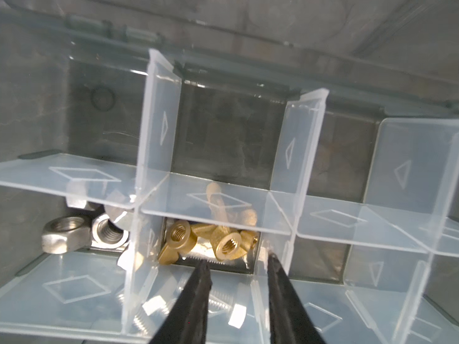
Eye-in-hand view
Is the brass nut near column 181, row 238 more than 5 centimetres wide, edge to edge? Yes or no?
no
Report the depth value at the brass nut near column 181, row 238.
0.144 metres
